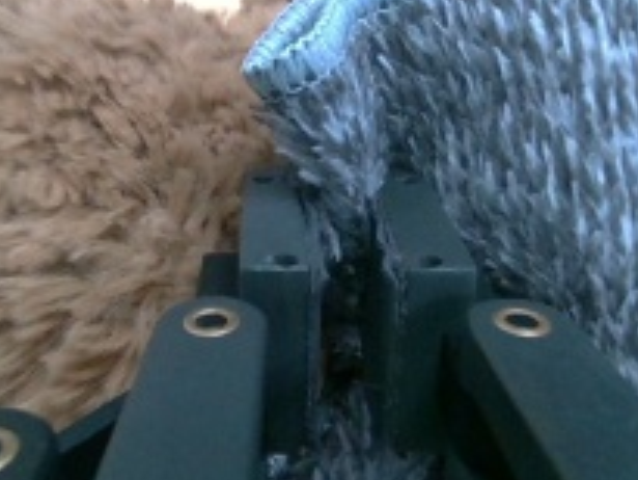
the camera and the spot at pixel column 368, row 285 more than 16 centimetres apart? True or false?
false

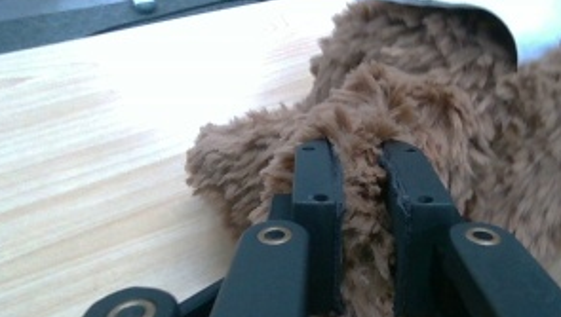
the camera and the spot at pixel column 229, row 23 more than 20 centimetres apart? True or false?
true

